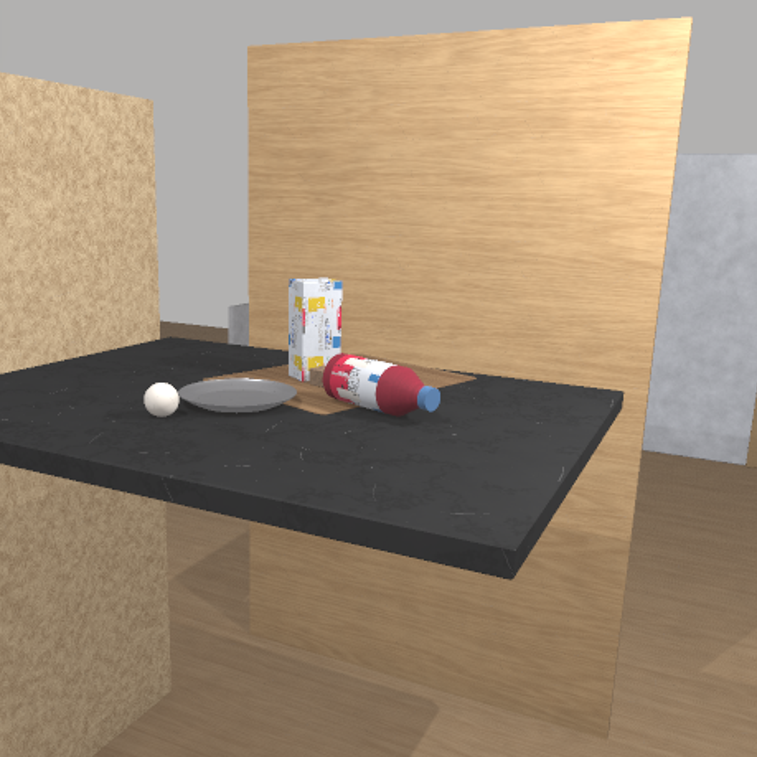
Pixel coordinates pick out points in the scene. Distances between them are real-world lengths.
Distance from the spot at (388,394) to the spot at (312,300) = 25.6 cm
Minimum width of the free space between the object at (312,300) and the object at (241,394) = 7.6 cm
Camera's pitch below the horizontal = 13 degrees
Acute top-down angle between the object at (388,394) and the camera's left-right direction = 44 degrees
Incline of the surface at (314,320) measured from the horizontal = 90 degrees
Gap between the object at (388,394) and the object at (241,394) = 3.7 cm
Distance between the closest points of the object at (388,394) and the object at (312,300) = 10.6 cm
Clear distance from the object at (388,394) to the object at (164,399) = 19.7 cm
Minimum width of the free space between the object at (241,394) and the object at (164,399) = 1.4 cm
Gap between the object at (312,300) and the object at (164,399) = 24.5 cm
